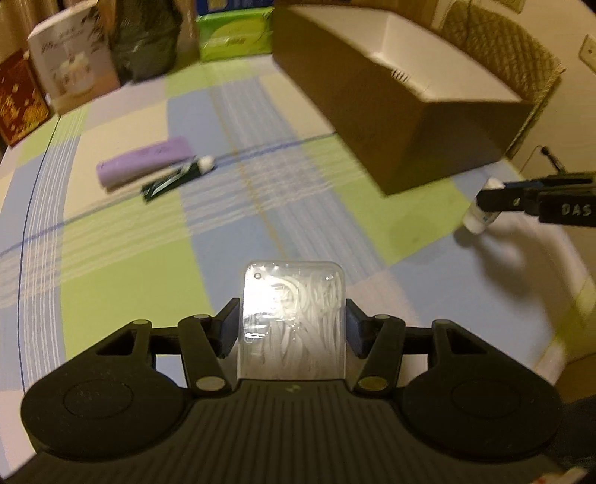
Please tell me the depth of the spot at 365,306 as seen from the camera. [cm] Format: JSON -> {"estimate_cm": 21.0}
Which of the two, the spot at 62,312 or the spot at 524,143, is further from the camera? Format: JSON -> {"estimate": "spot at 524,143"}
If I'm looking through this camera, how far away is the spot at 178,197? [cm] Format: JSON -> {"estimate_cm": 25.9}
